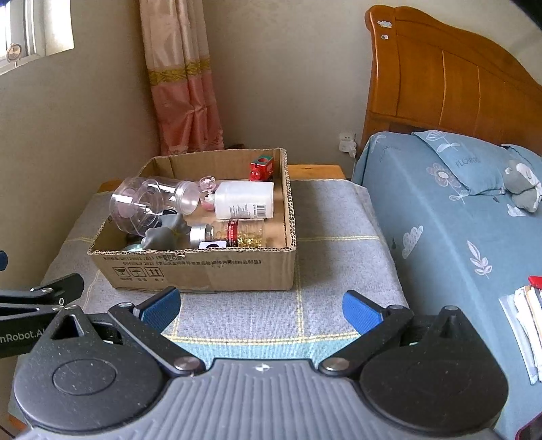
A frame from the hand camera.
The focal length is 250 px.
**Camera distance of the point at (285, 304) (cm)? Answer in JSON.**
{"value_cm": 29.7}

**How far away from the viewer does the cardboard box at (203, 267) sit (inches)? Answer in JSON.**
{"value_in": 10.7}

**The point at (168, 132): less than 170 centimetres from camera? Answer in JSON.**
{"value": true}

